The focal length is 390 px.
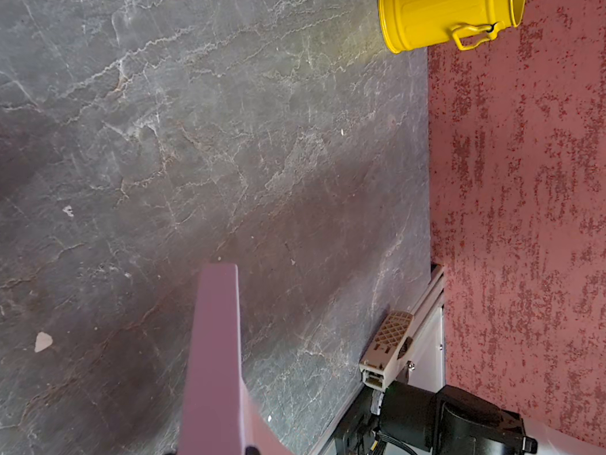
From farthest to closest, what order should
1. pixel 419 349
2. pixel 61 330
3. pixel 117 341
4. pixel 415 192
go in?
pixel 419 349 → pixel 415 192 → pixel 117 341 → pixel 61 330

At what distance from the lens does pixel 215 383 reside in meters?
0.089

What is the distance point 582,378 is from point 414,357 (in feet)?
0.876

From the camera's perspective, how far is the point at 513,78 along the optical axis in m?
0.639

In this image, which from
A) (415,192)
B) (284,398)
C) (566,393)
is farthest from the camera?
(566,393)

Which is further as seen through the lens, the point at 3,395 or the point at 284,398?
the point at 284,398

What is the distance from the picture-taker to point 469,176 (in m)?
0.701

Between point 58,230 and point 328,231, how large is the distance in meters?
0.268

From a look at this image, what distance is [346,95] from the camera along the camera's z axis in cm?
41.2

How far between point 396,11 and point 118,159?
1.225 ft

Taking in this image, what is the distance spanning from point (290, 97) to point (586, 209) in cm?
50.8

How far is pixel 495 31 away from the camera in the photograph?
17.79 inches

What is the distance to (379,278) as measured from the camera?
514mm

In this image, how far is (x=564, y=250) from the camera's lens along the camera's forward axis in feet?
2.210

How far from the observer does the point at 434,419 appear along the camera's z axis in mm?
445

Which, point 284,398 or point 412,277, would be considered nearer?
point 284,398

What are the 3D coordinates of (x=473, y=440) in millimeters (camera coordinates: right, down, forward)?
(156, 192, 411)

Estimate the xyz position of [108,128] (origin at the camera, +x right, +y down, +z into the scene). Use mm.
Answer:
(-99, -48, 184)

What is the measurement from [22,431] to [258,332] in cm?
18.0

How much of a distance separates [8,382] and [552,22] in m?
0.702

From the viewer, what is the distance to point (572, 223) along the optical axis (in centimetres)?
65.8

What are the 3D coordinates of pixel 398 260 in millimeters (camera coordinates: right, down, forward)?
(120, 44, 570)

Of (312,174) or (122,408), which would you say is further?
(312,174)
